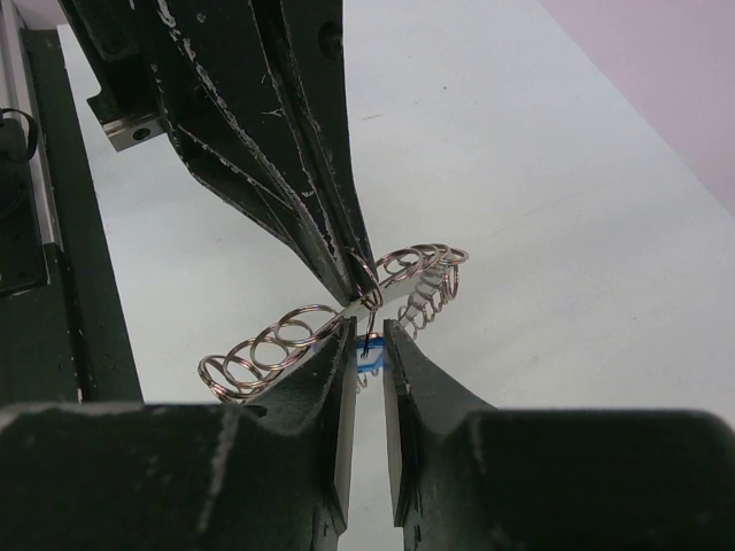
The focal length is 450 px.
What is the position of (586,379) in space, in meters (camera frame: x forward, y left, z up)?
(0.424, -0.203, -0.096)

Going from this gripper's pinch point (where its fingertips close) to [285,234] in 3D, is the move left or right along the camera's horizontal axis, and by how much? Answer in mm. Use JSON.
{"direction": "left", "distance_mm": 30}

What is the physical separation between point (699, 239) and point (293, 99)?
0.586m

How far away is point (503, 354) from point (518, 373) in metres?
0.022

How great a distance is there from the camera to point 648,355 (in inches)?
17.60

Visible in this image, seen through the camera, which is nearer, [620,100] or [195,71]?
[195,71]

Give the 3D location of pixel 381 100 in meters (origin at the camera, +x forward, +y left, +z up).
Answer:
(0.559, -0.011, 0.223)

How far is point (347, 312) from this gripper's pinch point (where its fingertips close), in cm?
1.0

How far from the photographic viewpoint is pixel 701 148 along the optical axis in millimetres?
578

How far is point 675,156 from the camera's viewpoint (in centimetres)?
60.2

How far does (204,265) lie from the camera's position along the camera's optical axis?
0.416 m

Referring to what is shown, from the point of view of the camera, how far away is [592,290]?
473mm

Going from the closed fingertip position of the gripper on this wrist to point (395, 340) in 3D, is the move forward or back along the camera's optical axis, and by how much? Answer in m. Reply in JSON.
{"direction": "back", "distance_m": 0.030}

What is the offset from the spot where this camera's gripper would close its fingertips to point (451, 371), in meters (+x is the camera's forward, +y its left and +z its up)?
(0.257, -0.073, -0.067)

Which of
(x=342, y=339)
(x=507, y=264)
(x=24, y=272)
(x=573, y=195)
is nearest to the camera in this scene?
(x=342, y=339)

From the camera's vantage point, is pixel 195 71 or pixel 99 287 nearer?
pixel 195 71

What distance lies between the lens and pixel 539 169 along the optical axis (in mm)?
548

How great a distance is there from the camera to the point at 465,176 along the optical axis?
0.523m

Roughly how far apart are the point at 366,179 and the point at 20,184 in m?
0.333

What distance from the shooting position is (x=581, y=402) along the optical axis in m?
0.412

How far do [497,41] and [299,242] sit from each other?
2.109 ft

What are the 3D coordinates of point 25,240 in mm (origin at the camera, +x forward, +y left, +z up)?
(391, 306, 34)

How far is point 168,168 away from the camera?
0.460 metres

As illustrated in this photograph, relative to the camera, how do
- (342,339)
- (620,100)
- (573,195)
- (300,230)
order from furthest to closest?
(620,100)
(573,195)
(300,230)
(342,339)

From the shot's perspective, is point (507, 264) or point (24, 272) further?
point (507, 264)

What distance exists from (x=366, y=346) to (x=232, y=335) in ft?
0.876

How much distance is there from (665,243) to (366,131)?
37.6cm
